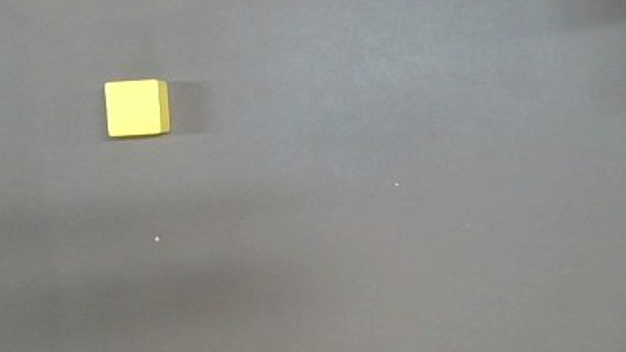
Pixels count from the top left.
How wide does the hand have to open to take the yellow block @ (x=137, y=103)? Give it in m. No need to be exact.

About 0.06 metres.

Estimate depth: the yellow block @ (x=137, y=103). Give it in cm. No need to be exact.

About 56 centimetres.

